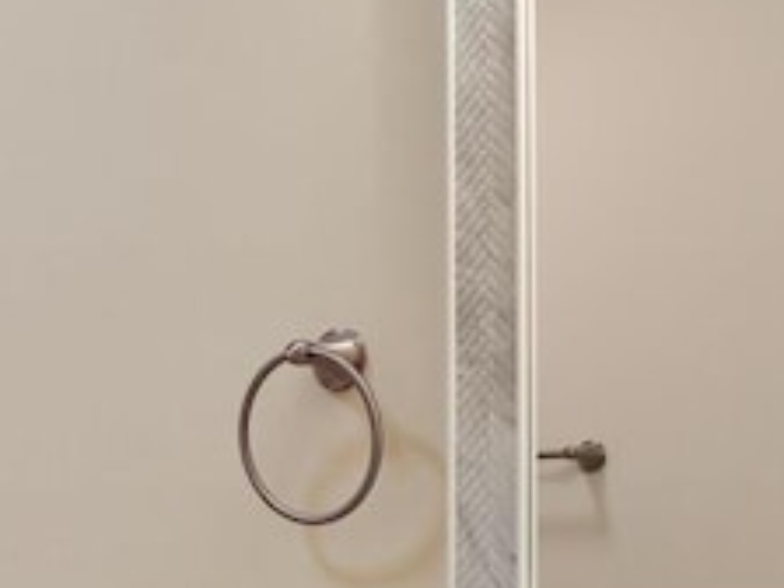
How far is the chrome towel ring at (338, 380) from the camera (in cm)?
163.0
